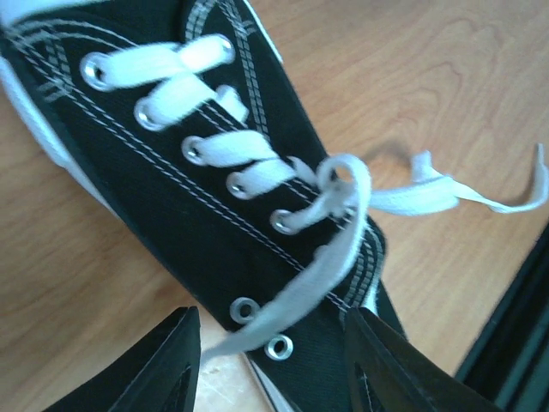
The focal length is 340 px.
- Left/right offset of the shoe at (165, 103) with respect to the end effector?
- The left/right displacement of the shoe at (165, 103) relative to the tool tip is 0.030 m to the left.
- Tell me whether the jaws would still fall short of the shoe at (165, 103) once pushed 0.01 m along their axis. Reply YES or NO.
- YES.
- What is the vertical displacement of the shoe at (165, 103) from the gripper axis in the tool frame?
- The end-effector-frame vertical offset from the gripper line to the shoe at (165, 103) comes out to 0.059 m up.
